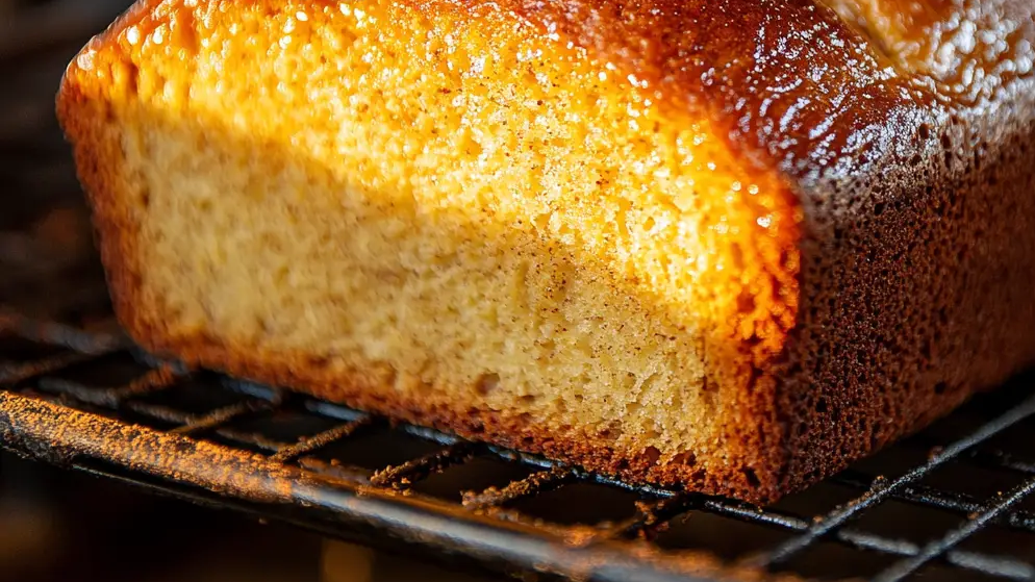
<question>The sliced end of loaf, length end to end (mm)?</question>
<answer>100 millimetres.</answer>
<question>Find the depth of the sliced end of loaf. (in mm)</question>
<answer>327 millimetres.</answer>
